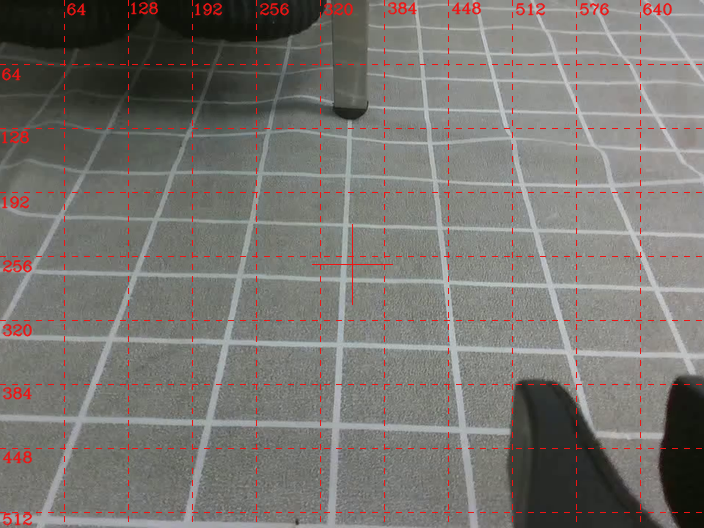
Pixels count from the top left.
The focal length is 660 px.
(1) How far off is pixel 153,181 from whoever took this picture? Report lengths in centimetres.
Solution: 46.8 cm
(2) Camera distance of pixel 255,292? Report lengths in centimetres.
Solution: 38.4 cm
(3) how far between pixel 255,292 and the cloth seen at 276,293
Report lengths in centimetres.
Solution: 1.3 cm
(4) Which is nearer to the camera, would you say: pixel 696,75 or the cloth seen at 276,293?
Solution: The cloth seen at 276,293
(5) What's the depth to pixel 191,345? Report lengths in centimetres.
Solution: 35.4 cm
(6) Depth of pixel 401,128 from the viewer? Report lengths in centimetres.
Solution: 51.8 cm
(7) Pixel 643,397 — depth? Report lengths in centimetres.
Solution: 33.1 cm
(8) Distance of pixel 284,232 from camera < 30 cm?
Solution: No
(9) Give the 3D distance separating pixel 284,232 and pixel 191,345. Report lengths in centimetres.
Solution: 10.4 cm
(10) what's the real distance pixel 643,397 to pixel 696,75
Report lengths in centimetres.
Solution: 37.4 cm
